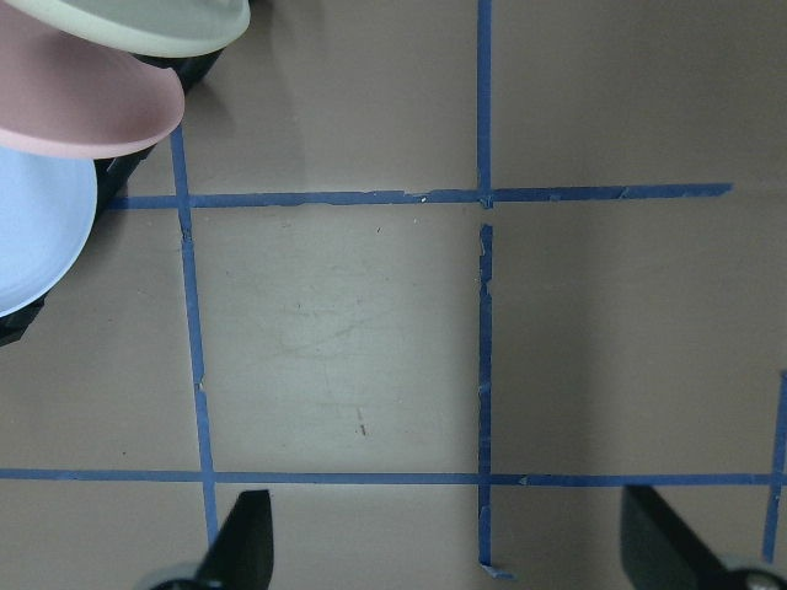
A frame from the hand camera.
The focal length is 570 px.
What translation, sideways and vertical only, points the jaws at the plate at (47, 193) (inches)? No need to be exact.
11 inches left and 4 inches up in the end effector's frame.
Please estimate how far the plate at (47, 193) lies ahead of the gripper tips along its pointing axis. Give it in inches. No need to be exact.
Still 11 inches.
